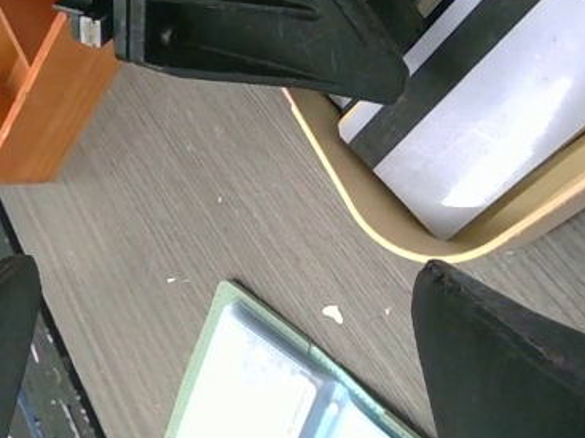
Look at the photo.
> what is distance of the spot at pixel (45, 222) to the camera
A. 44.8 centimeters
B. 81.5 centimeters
A. 44.8 centimeters
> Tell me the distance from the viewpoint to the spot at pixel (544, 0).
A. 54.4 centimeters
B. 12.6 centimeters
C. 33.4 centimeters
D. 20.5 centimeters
D. 20.5 centimeters
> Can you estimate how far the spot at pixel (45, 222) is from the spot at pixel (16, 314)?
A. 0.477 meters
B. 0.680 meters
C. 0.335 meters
C. 0.335 meters
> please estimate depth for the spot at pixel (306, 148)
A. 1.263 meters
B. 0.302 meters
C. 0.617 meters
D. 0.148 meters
B. 0.302 meters
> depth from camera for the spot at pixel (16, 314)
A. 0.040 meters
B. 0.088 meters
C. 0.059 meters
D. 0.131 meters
D. 0.131 meters
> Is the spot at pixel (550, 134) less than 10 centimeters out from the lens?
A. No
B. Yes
A. No
